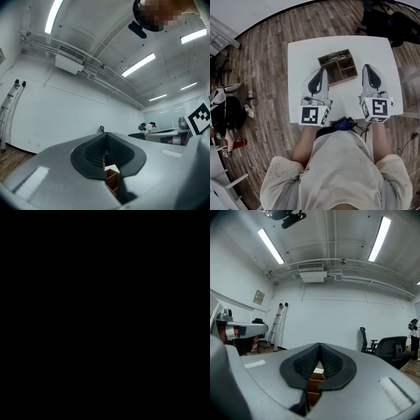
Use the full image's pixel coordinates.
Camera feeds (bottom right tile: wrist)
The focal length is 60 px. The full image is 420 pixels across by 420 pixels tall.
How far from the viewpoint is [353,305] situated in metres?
3.871

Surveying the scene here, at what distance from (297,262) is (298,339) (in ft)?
16.985

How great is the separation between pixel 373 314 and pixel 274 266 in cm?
854.3

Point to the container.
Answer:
(313, 381)

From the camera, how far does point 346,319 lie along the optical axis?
12.440ft

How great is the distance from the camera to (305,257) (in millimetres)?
3535

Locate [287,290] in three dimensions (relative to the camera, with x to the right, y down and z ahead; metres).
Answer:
(-2.743, -2.431, 5.647)

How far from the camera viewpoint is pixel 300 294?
5132 mm

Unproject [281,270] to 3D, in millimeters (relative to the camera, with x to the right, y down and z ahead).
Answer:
(-2932, -3786, 4365)

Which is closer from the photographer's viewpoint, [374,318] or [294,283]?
[374,318]

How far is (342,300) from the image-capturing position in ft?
13.634

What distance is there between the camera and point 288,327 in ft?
15.533

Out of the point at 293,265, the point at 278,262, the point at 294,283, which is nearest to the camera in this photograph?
the point at 278,262

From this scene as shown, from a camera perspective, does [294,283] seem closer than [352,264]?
No

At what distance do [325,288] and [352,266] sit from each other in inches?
108.91

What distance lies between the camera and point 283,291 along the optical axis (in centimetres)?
572.6

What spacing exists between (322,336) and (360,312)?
122.10 inches

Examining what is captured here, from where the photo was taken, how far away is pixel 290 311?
5011 millimetres
